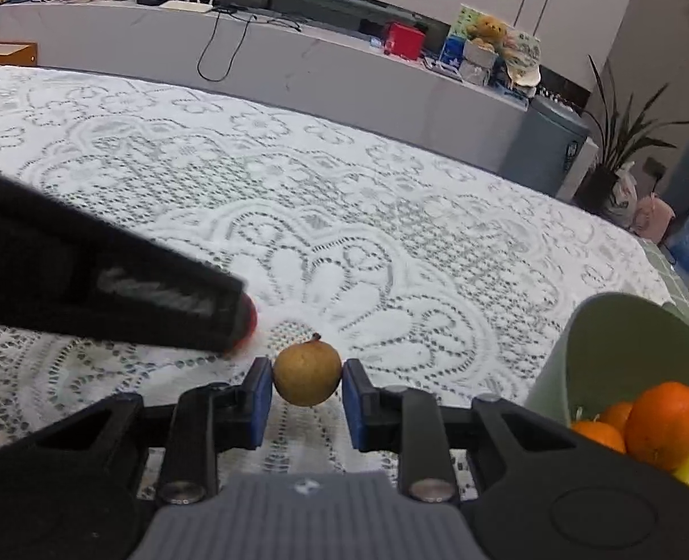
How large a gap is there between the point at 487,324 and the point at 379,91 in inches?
56.41

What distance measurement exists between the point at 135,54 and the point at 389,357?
1.719 metres

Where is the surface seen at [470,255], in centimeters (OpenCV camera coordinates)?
(10.0, -1.9, 32.9)

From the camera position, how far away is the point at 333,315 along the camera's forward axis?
0.773 ft

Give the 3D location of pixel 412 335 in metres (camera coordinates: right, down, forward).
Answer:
(0.039, 0.032, 0.242)

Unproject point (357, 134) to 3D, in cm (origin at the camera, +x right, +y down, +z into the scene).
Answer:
(1.5, -15.9, 44.9)

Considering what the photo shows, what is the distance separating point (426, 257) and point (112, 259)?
0.263 m

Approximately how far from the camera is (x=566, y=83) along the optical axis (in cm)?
163.9

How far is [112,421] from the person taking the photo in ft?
0.242

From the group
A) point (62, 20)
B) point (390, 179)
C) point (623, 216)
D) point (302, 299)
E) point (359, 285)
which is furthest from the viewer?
point (623, 216)

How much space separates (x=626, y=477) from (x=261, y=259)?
0.737 ft

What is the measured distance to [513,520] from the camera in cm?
5.0

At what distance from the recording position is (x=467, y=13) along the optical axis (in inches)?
58.02

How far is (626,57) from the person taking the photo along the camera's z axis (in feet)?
4.855

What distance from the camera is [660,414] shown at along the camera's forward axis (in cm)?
14.8

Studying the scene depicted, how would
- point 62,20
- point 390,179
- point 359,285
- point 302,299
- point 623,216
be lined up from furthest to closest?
point 623,216, point 62,20, point 390,179, point 359,285, point 302,299

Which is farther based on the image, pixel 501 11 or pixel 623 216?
pixel 623 216

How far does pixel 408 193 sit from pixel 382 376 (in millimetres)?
210

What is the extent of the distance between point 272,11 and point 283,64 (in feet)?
1.115

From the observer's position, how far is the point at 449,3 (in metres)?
1.467

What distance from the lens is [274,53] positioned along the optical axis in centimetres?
141.0

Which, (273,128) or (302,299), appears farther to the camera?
(273,128)

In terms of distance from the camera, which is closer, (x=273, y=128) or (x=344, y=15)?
(x=273, y=128)
